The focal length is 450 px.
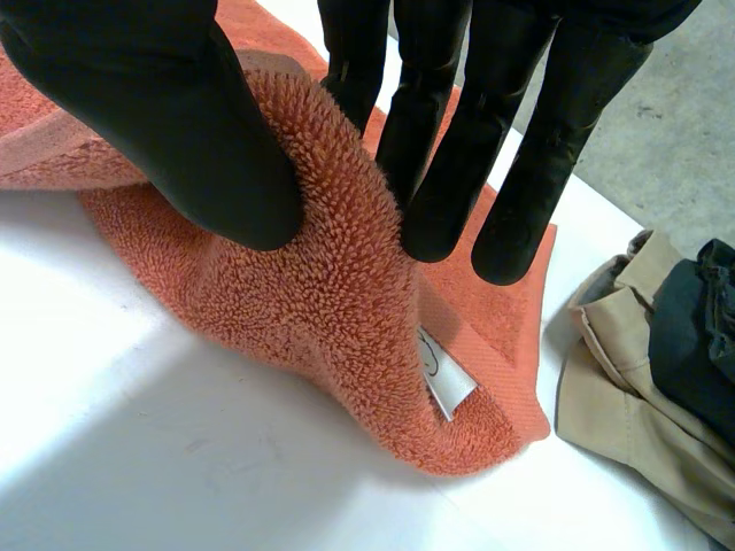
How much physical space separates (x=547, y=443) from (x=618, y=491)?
4.3cm

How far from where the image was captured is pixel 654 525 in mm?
217

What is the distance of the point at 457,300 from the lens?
0.265 m

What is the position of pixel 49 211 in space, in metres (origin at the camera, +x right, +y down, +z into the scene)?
(-0.125, -0.024, 0.178)

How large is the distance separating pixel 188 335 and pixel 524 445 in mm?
155

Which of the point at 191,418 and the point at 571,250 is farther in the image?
the point at 571,250

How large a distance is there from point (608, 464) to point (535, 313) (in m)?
0.094

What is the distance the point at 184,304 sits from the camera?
0.549 ft

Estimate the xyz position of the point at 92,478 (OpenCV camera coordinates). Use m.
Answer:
(-0.077, 0.059, 0.128)

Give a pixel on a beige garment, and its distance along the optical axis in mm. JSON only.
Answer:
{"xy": [621, 401], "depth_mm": 230}

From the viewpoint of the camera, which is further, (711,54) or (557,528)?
(711,54)

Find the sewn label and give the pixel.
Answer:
(442, 373)

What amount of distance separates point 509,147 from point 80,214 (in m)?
0.478

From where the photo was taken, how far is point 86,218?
7.23 inches

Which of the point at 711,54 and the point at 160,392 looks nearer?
the point at 160,392

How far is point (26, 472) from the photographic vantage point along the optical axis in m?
0.122

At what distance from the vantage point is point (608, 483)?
222mm

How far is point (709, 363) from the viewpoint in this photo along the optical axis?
0.677 ft

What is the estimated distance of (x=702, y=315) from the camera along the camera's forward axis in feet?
0.766
